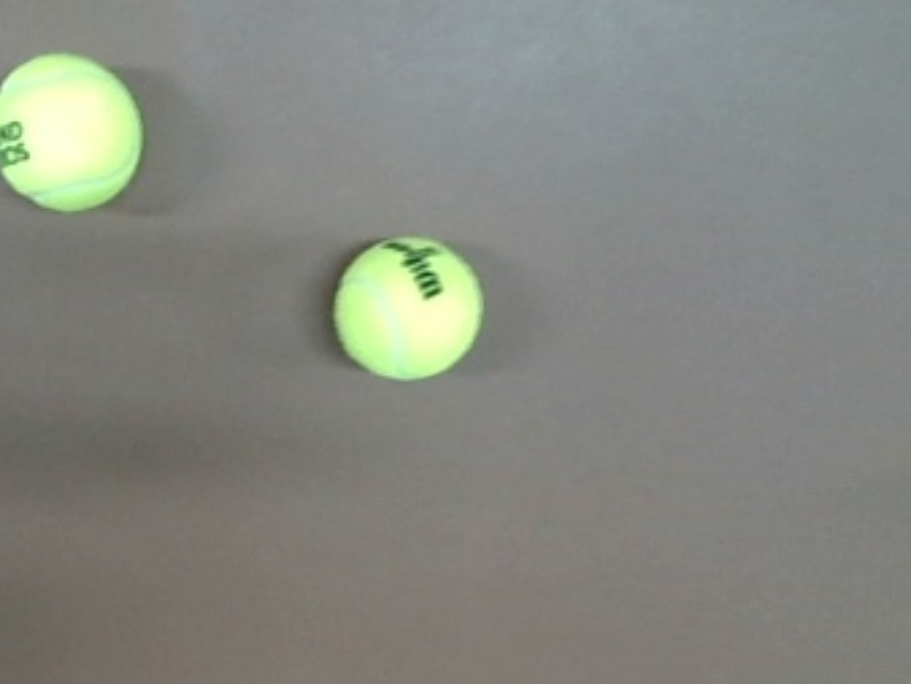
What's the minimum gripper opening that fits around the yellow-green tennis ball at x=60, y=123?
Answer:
I'd say 6.6 cm.
